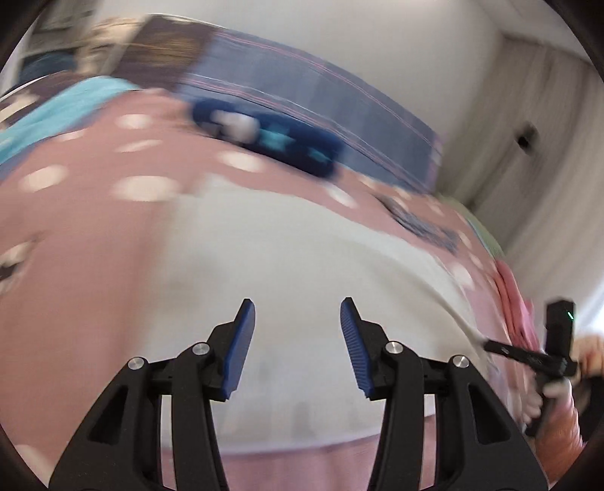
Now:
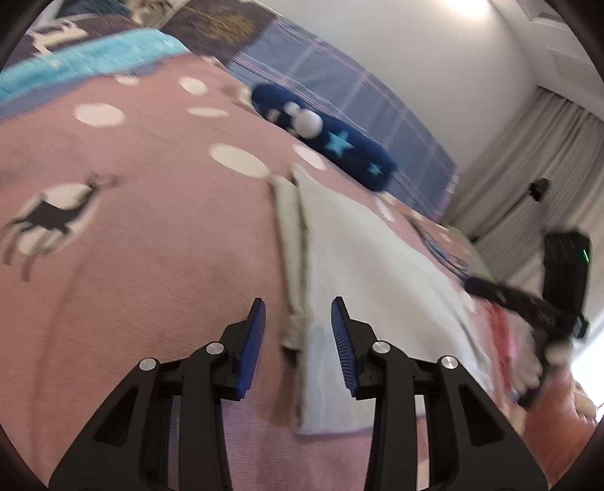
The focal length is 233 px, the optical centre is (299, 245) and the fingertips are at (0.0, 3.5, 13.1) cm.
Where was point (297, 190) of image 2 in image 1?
[196, 203]
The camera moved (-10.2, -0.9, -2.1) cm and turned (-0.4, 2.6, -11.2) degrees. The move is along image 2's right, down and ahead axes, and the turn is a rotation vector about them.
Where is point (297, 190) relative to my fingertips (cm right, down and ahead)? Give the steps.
In image 1: (196, 203)
Lens distortion: small
With the camera's turn undone = (196, 203) rotated by (0.4, -2.6, 11.2) degrees = (194, 180)
Parallax in x = 194 - 297 = -103 px
Pixels from centre = 194 - 299 = -105 px
Depth = (focal length * move right - pixels from centre * move ahead) / parallax = (233 * (-10.2) - (-105) * (-2.1)) / (-103) = (-2376.6 - 220.5) / (-103) = -2597.1 / (-103) = 25.2 cm
Right of the camera = (x - centre x) * depth / focal length = (297 - 299) * 25.2 / 233 = -0.2 cm
Down from the camera = (y - centre y) * depth / focal length = (190 - 245) * 25.2 / 233 = -5.9 cm
Offset = (right, down, depth) - fingertips = (-0.2, -5.9, 25.2) - (0.0, 3.5, 13.1) = (-0.2, -9.4, 12.1) cm
Between the fingers? no
